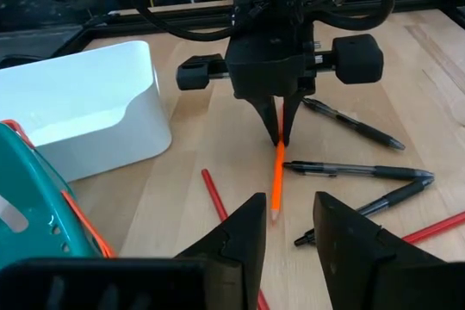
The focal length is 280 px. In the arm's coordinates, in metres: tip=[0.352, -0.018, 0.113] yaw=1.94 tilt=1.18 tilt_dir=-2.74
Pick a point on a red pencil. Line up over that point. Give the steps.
Red pencil: at (218, 209)
Going straight down, the gripper lands: below the image
Gap right in the image ≈ -0.064 m
Gap up in the image ≈ 0.088 m
Image right, in the arm's axes = (cos(yaw), sin(yaw)) = (cos(1.94), sin(1.94)) = (-0.361, 0.933)
Image up, in the arm's axes = (-sin(yaw), cos(yaw)) = (-0.933, -0.361)
Move = gap right · image right + gap up · image up = -0.064 · (-0.361, 0.933) + 0.088 · (-0.933, -0.361) = (-0.059, -0.091) m
Target = tip + move = (0.352, -0.018) + (-0.059, -0.091) = (0.293, -0.109) m
Length of the move = √((-0.059)² + (-0.091)²) = 0.108 m
Lined up before moving (within 0.02 m)? 0.108 ≥ 0.02, so no
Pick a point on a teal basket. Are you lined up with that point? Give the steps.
Teal basket: at (61, 229)
Going straight down, the gripper lands: below the image
Gap right in the image ≈ -0.115 m
Gap up in the image ≈ 0.010 m
Image right, in the arm's axes = (cos(yaw), sin(yaw)) = (cos(1.94), sin(1.94)) = (-0.361, 0.933)
Image up, in the arm's axes = (-sin(yaw), cos(yaw)) = (-0.933, -0.361)
Move = gap right · image right + gap up · image up = -0.115 · (-0.361, 0.933) + 0.010 · (-0.933, -0.361) = (0.032, -0.111) m
Target = tip + move = (0.352, -0.018) + (0.032, -0.111) = (0.384, -0.129) m
Length of the move = √(0.032² + (-0.111)²) = 0.116 m
Lined up (within 0.02 m)? 0.116 ≥ 0.02, so no
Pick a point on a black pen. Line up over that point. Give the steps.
Black pen: at (363, 129)
Going straight down, the gripper lands: below the image
Gap right in the image ≈ 0.089 m
Gap up in the image ≈ 0.181 m
Image right, in the arm's axes = (cos(yaw), sin(yaw)) = (cos(1.94), sin(1.94)) = (-0.361, 0.933)
Image up, in the arm's axes = (-sin(yaw), cos(yaw)) = (-0.933, -0.361)
Move = gap right · image right + gap up · image up = 0.089 · (-0.361, 0.933) + 0.181 · (-0.933, -0.361) = (-0.201, 0.018) m
Target = tip + move = (0.352, -0.018) + (-0.201, 0.018) = (0.151, 0.000) m
Length of the move = √((-0.201)² + 0.018²) = 0.202 m
Lined up before moving (within 0.02 m)? 0.202 ≥ 0.02, so no
